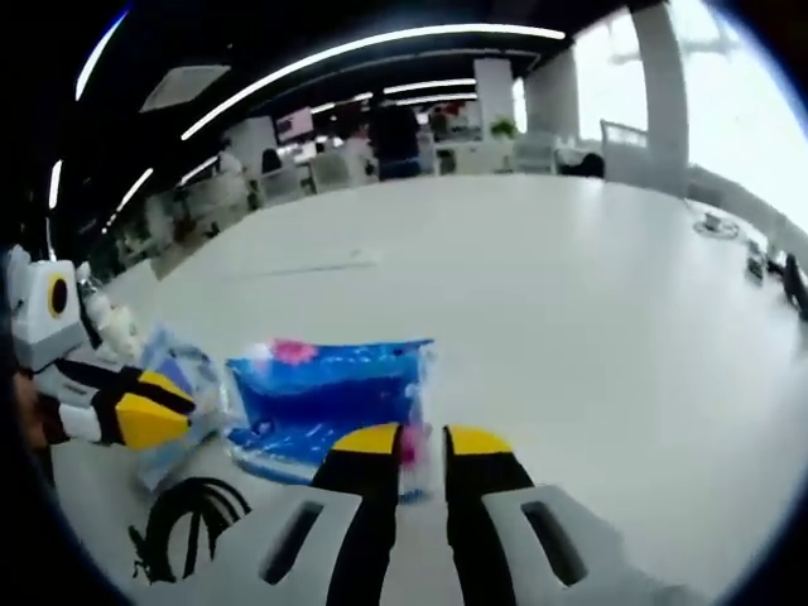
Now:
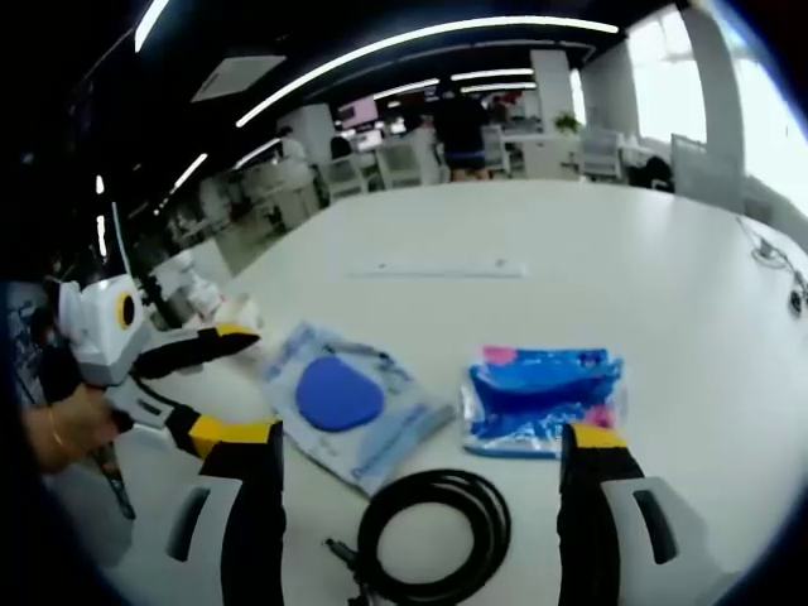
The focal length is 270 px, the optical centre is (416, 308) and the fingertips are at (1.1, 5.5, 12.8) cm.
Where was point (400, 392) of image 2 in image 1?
[201, 393]
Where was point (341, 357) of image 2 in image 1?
[177, 361]
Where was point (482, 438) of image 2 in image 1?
[247, 448]
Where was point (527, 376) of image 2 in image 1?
[301, 377]
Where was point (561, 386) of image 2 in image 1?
[329, 388]
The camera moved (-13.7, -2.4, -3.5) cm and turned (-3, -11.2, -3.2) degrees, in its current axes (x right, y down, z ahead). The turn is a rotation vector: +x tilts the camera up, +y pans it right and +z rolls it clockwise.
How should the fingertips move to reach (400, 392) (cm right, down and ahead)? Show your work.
Match in image 1: (201, 393)
Lens distortion: too large to triangulate
Depth ≈ 23.7 cm
Right of the camera ≈ -1.4 cm
Down from the camera ≈ 7.6 cm
From the fingertips = (right, down, depth) − fingertips = (-1.4, 7.6, 23.7) − (1.1, 5.5, 12.8) = (-2.5, 2.1, 10.9) cm
If I closed now, would that point be between the fingertips? no
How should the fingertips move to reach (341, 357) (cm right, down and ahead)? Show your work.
Match in image 1: (177, 361)
Lens distortion: too large to triangulate
Depth ≈ 28.9 cm
Right of the camera ≈ -8.4 cm
Down from the camera ≈ 5.5 cm
From the fingertips = (right, down, depth) − fingertips = (-8.4, 5.5, 28.9) − (1.1, 5.5, 12.8) = (-9.5, 0.0, 16.1) cm
If I closed now, would that point be between the fingertips? no
